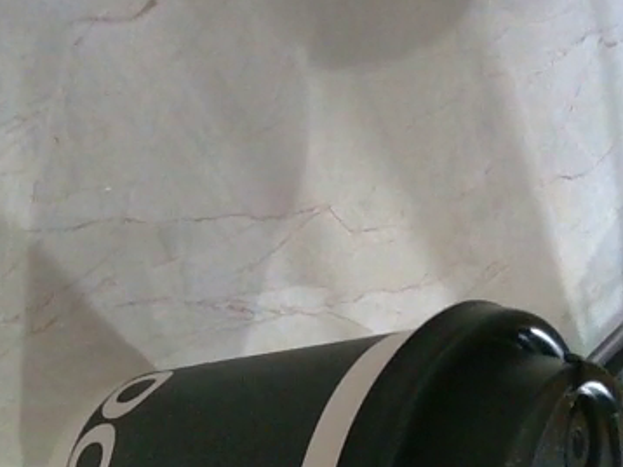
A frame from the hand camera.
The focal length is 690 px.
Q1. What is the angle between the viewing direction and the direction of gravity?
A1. around 44 degrees

